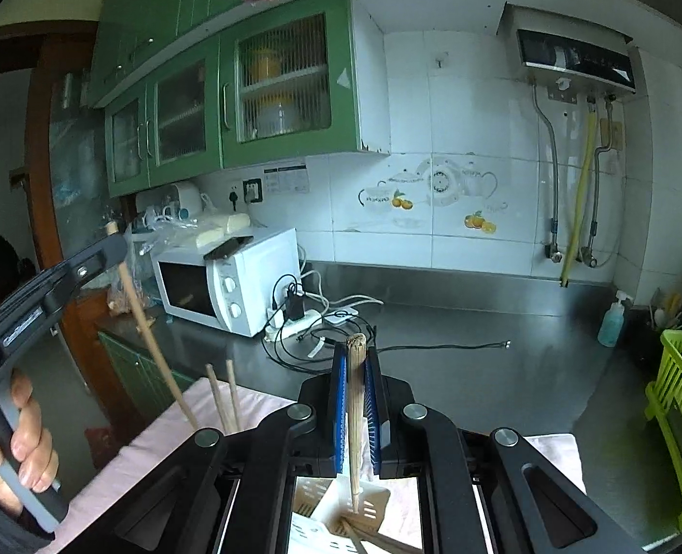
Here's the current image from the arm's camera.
In camera coordinates, the point at column 394, row 247 has a depth of 93.8 cm.
The depth of the point at column 226, row 42 is 55.1 cm.
Along the camera's viewing axis, the point at column 484, row 210 is 79.3 cm out.
The z-distance from the camera to the point at column 293, row 256 is 94.9 cm.
Along the camera's viewing axis, the point at column 320, row 403 is 8.6 cm out.
The point at column 404, row 181 lies at roughly 85.2 cm from the camera.
The Euclidean distance from the point at column 226, row 42 to the point at column 394, row 247 measures 80.2 cm.
The point at column 431, row 446 has a depth from the camera of 6.3 cm.
